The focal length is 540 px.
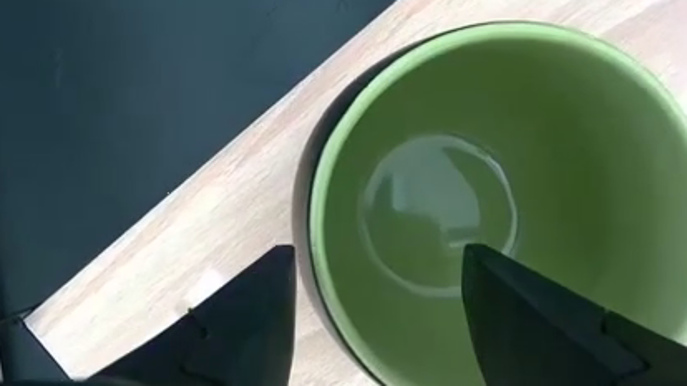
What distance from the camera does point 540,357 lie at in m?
0.076

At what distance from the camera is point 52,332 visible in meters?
0.213

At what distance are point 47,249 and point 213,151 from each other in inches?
3.78

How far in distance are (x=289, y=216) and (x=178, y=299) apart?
5.5 centimetres

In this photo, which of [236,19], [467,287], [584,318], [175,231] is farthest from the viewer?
[236,19]

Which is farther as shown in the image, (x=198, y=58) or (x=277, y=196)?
(x=198, y=58)

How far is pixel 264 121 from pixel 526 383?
156mm

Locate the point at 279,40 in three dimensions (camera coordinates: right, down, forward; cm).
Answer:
(-3.1, -7.4, 25.9)

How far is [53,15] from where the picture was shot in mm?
262

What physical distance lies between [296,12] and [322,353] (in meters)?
0.159

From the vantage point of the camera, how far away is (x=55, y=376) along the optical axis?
0.263 meters

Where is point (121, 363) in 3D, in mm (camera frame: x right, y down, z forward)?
(-25, 20, 62)

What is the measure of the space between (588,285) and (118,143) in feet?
0.710

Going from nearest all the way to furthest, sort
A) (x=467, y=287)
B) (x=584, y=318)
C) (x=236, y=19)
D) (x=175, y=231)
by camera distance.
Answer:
(x=584, y=318), (x=467, y=287), (x=175, y=231), (x=236, y=19)

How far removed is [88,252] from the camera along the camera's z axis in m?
0.262

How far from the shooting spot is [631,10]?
0.702 ft

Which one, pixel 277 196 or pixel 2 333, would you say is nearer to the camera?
pixel 277 196

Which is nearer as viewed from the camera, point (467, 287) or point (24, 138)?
point (467, 287)

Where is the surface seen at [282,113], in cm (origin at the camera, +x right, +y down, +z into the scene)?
(-2.4, -3.2, 21.2)

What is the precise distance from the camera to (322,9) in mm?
258

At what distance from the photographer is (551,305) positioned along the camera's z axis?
0.078m

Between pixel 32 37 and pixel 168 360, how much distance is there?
26.1cm

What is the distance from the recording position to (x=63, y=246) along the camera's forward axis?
0.860ft
